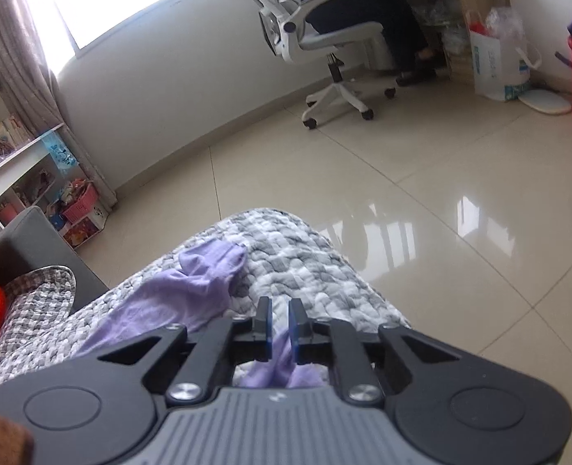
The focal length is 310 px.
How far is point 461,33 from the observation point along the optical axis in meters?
1.082

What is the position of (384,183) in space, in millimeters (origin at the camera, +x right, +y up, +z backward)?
(303, 149, -896)

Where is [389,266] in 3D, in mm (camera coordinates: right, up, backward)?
(235, -77, -666)

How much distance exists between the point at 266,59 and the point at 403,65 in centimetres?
83.2

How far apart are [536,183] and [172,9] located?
194.5 cm

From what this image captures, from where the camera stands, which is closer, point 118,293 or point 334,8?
point 118,293

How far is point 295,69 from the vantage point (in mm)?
1771

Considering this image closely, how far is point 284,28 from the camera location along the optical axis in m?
1.003

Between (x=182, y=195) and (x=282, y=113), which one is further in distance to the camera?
(x=282, y=113)

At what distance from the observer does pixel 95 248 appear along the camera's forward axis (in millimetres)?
1438

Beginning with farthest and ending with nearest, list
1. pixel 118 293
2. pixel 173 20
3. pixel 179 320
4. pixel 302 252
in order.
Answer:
1. pixel 173 20
2. pixel 118 293
3. pixel 302 252
4. pixel 179 320

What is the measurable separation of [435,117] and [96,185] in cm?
186.9

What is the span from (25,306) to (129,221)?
111.0cm

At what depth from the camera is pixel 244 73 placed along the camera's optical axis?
5.588 feet

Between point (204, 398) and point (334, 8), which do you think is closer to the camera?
point (204, 398)

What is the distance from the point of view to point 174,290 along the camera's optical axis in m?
0.246

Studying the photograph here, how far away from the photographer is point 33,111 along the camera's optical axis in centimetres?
123.8

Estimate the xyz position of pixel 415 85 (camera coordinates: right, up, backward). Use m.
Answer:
(0.713, 0.801, -1.432)

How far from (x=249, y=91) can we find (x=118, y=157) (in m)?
0.930

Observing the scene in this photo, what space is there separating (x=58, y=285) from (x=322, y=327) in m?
0.667

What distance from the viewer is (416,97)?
1301 mm

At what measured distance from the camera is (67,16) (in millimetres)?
1160

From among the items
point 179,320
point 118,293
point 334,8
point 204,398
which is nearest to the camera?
point 204,398
